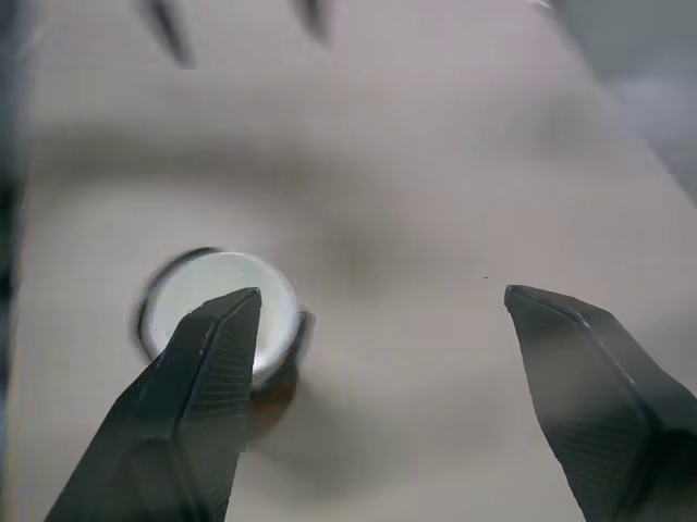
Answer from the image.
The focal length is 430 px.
For this image, is the spot at pixel (154, 395) less than 3 cm away from the camera? Answer yes or no. no
Find the distance between the spot at pixel (193, 497) and the camera. Give it in centimeters. 6.1
Does the spot at pixel (235, 400) lie farther from the camera than the spot at pixel (637, 489)? Answer yes or no. yes
